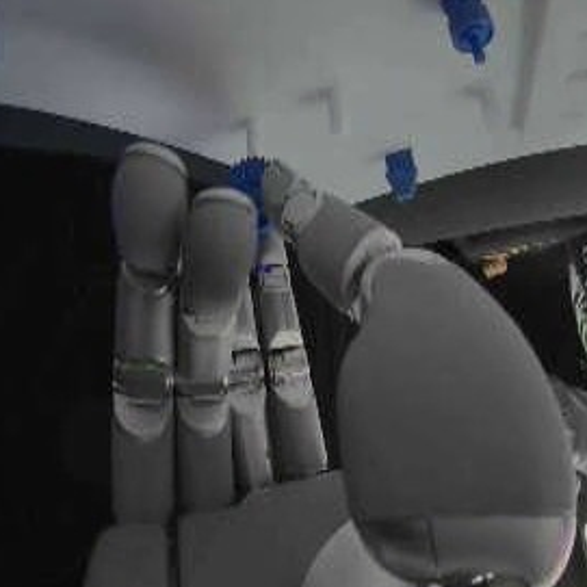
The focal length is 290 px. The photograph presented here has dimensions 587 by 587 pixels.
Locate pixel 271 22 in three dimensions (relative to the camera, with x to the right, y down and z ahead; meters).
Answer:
(-0.008, -0.069, 0.078)

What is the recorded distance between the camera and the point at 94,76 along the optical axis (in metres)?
0.081

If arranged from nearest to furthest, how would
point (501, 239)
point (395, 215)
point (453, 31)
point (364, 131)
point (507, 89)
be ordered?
point (453, 31) < point (507, 89) < point (364, 131) < point (395, 215) < point (501, 239)

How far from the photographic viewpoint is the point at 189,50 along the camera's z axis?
83 millimetres

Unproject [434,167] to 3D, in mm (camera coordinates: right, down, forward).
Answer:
(105, -78, 198)

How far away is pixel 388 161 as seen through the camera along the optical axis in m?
0.175

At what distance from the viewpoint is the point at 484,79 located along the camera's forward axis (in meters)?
0.100

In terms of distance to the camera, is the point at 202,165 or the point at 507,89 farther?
the point at 202,165

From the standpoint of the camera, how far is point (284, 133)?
143 mm

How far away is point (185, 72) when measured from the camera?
0.092 meters

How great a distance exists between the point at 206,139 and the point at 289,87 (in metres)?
0.051

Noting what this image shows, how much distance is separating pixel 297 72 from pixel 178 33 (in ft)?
0.153

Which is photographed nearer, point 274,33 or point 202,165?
point 274,33

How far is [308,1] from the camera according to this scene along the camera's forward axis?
0.235 ft

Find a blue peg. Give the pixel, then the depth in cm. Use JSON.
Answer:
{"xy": [464, 11], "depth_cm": 6.0}

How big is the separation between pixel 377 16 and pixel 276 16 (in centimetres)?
3.3

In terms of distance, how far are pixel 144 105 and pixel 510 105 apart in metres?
0.176

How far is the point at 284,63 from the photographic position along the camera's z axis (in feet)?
0.319
